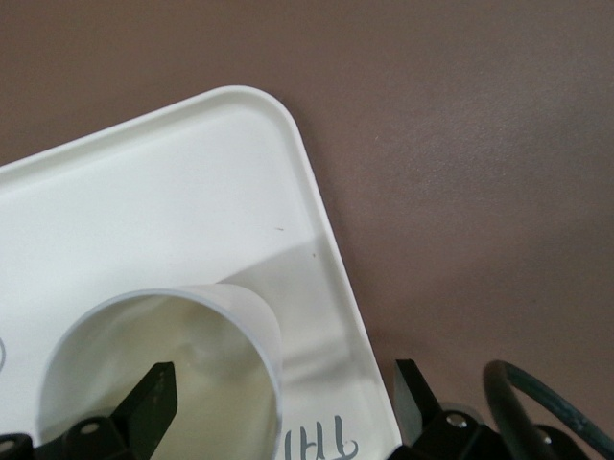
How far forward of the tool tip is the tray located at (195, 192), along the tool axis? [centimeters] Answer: Approx. 4.0 centimeters.
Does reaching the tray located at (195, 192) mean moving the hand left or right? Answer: Going by the photo, left.
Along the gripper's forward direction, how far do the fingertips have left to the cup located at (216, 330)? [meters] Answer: Roughly 0.030 meters.
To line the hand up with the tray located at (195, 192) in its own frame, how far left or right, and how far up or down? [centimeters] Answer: Shift 4.9 centimeters left and 7.6 centimeters up.
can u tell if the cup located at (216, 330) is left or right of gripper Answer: Left.
